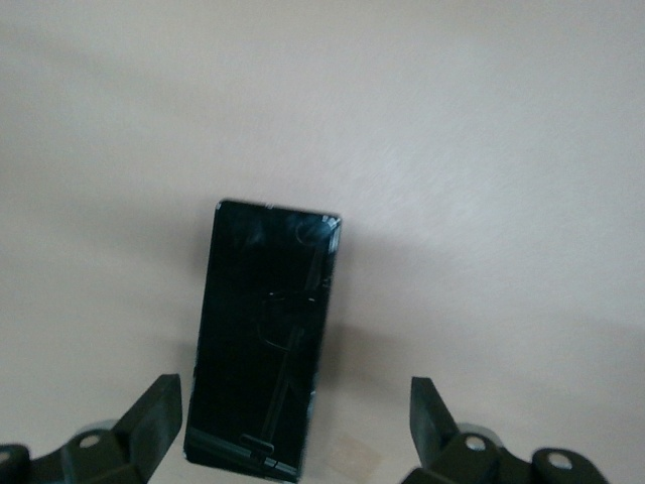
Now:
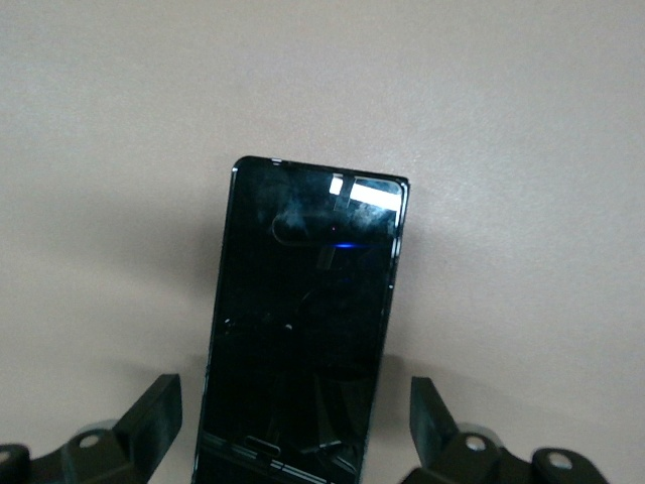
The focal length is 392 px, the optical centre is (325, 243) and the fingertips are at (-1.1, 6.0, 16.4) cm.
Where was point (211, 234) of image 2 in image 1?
[201, 235]
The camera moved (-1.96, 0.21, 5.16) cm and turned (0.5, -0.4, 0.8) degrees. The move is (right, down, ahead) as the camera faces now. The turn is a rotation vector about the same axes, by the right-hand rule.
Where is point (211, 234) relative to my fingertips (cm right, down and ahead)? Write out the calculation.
Match in image 1: (201, 235)
Lens distortion: small
With the camera's turn undone = (201, 235) rotated by (-0.5, 0.4, -0.8) degrees = (204, 240)
Shift in x = 204 − 211 = -7 px, too small to triangulate
Depth ≈ 16.9 cm
Right of the camera = (x − centre x) × depth / focal length = (211 − 325) × 16.9 / 392 = -4.9 cm
Down from the camera = (y − centre y) × depth / focal length = (234 − 243) × 16.9 / 392 = -0.4 cm
Offset = (right, down, depth) − fingertips = (-4.9, -0.4, 16.9) − (-1.1, 6.0, 16.4) = (-3.8, -6.4, 0.5) cm
Between the fingers? no
